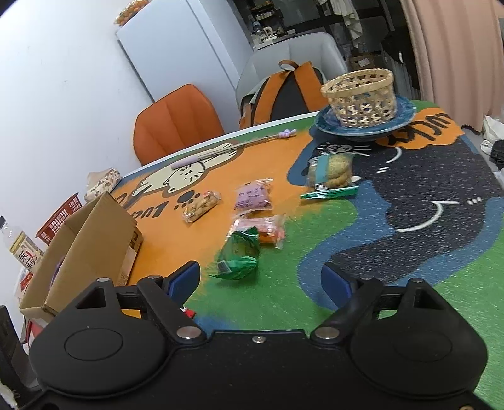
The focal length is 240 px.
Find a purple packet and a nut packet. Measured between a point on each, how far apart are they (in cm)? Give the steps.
Purple packet: at (253, 198), depth ≈ 26.8 cm
Nut packet: at (199, 207), depth ≈ 32.2 cm
Offset across the image ≈ 7.7 cm
Depth offset = 32.2 - 26.8 = 5.4 cm
Total distance = √(offset across the image² + depth offset²) = √(7.7² + 5.4²) = 9.4 cm
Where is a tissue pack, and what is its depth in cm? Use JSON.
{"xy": [104, 181], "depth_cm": 66.2}
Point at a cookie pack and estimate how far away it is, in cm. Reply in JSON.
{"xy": [331, 172], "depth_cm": 24.8}
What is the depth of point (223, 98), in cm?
107.5
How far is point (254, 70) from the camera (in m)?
0.809
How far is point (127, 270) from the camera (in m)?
0.281
